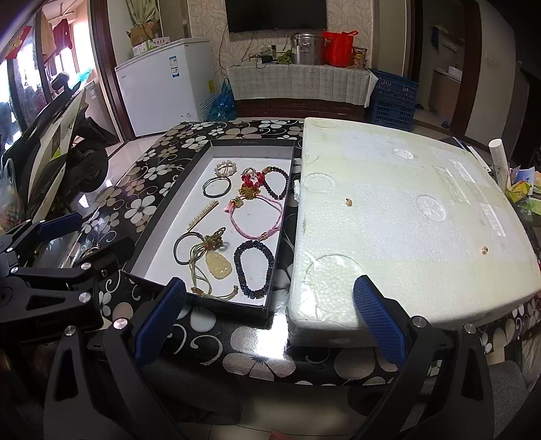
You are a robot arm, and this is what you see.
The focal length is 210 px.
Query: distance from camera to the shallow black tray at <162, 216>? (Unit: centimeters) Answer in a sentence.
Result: The depth of the shallow black tray at <162, 216> is 26.3 cm.
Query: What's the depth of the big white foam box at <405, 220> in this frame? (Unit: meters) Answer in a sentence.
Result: The range from the camera to the big white foam box at <405, 220> is 0.140 m.
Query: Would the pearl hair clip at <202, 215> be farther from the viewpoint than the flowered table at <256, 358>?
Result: Yes.
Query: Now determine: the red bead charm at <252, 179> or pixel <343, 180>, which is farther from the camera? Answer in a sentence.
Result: Given the red bead charm at <252, 179> and pixel <343, 180>, the farther one from the lens is the red bead charm at <252, 179>.
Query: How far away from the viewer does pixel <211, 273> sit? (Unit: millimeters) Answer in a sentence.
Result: Along the camera's viewing axis, pixel <211, 273> is 225 mm out.
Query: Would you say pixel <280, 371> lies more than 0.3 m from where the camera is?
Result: No.
